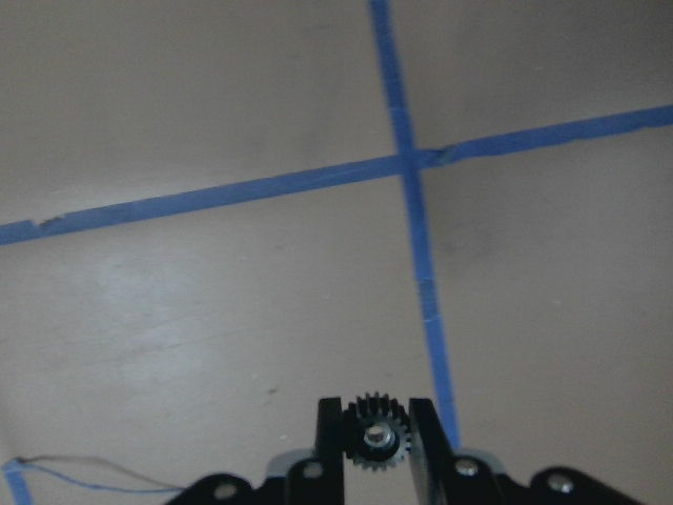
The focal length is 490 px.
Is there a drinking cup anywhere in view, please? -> No, there is no cup in view.
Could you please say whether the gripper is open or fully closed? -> Partly open, around a gear.
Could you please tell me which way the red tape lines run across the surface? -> The tape is blue, not red.
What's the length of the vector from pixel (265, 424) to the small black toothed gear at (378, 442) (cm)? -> 15.2
